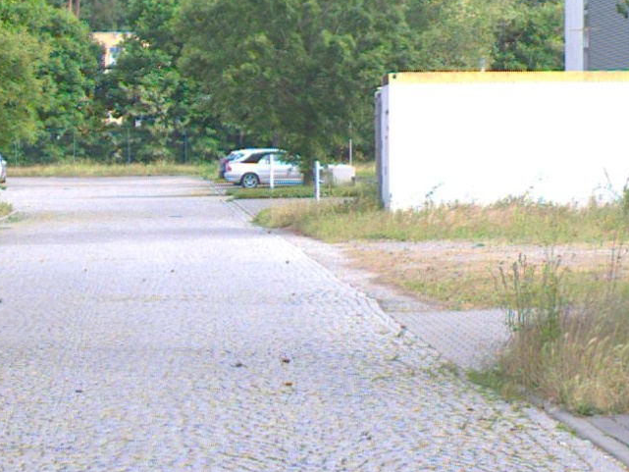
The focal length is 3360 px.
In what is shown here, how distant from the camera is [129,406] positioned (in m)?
20.5

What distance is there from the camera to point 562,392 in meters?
21.8

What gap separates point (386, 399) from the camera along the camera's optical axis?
2139cm

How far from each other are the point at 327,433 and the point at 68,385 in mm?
3953

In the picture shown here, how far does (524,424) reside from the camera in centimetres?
1979

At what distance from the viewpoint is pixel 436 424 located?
19831 mm

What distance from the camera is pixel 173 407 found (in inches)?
808

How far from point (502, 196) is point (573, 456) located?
41.3 metres

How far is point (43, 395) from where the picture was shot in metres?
21.4

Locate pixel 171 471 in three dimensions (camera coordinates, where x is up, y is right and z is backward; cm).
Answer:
(-115, -71, -1652)

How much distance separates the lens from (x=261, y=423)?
63.8 feet

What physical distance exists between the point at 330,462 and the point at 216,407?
3.34 meters

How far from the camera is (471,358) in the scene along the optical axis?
2561 centimetres

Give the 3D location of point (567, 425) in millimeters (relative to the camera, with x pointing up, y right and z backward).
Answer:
(-1132, 1524, -20355)

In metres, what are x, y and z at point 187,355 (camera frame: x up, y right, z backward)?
(-0.91, -0.96, -25.56)
